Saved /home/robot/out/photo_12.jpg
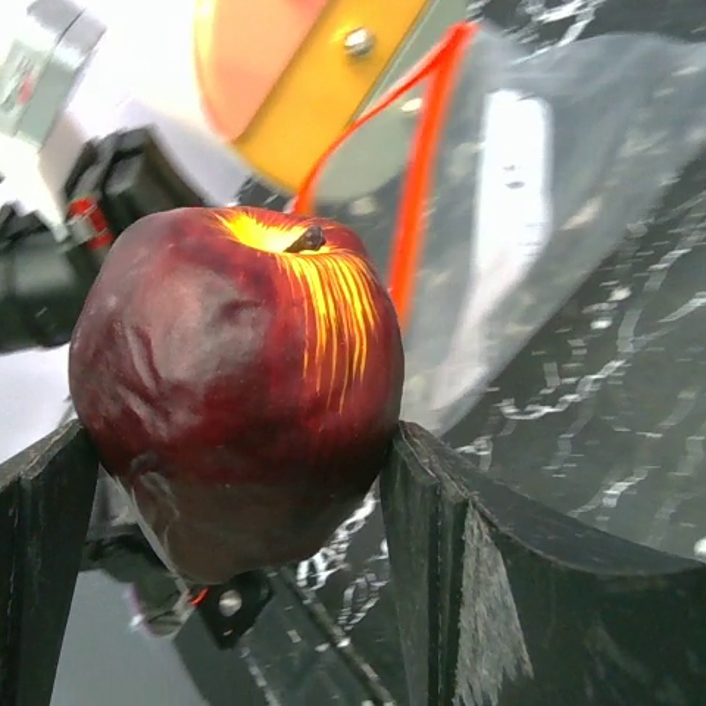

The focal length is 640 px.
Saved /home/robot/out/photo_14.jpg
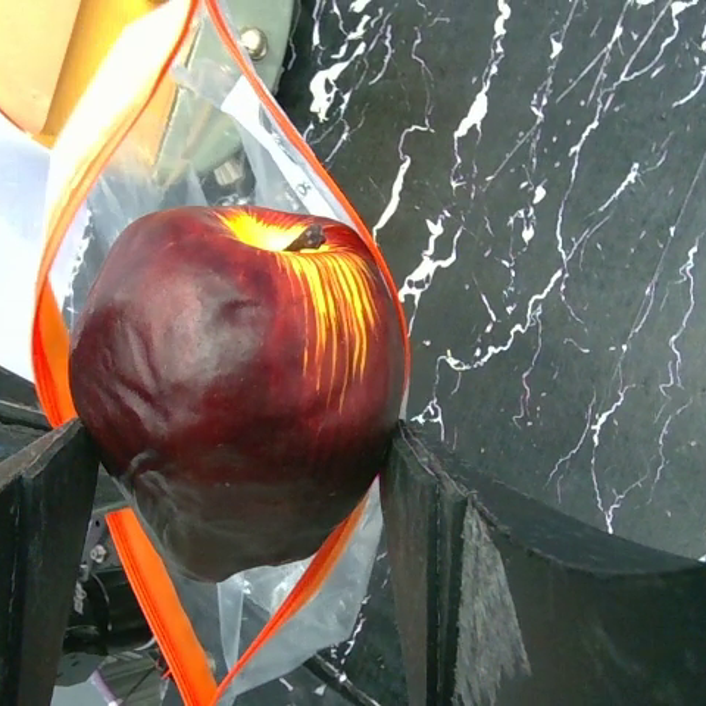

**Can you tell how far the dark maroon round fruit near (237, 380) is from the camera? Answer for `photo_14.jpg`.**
The distance between the lens and the dark maroon round fruit near (237, 380) is 4.4 inches.

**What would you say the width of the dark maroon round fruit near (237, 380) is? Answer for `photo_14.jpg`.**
The estimated width of the dark maroon round fruit near (237, 380) is 2.6 inches.

